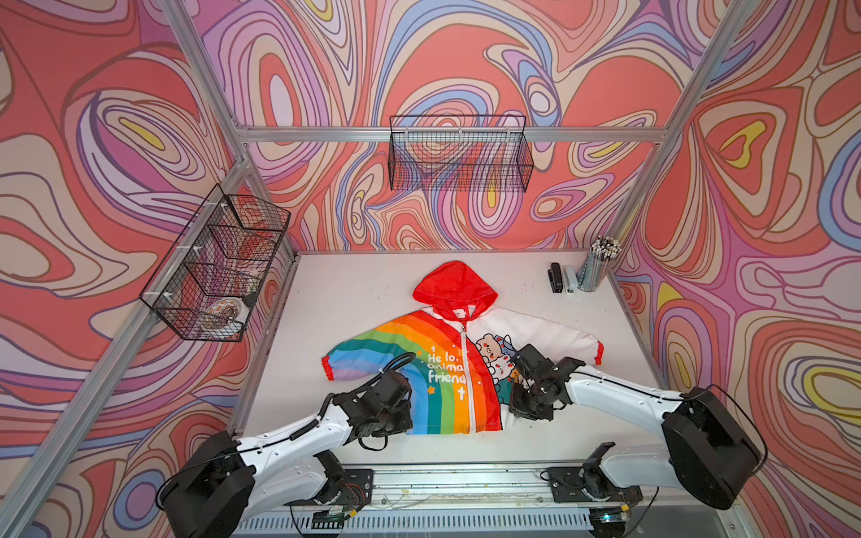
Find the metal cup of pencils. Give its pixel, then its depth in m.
(591, 271), 1.047 m
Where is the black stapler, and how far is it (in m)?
(554, 273), 1.114 m
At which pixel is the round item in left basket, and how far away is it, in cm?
(228, 314), 72.0 cm
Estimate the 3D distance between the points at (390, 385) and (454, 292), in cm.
47.9
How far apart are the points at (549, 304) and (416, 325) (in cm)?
44.9
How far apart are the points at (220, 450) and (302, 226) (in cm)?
87.0
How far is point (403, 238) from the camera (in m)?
1.219
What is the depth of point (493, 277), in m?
1.139
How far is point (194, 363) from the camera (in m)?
0.779
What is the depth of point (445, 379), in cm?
88.3
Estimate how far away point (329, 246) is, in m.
1.251
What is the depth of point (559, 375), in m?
0.629
